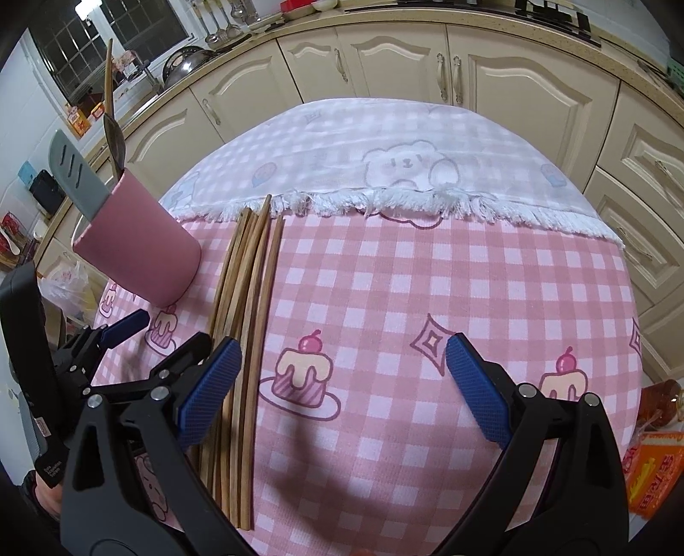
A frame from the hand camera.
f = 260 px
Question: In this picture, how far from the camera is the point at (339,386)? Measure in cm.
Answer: 13.5 centimetres

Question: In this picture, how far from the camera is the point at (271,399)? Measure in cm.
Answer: 14.0 centimetres

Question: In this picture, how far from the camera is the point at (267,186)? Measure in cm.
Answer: 24.1 centimetres

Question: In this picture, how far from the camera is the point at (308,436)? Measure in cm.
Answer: 12.3 centimetres

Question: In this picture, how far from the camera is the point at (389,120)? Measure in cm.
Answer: 24.7 centimetres

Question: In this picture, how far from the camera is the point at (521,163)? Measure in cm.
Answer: 17.4 centimetres

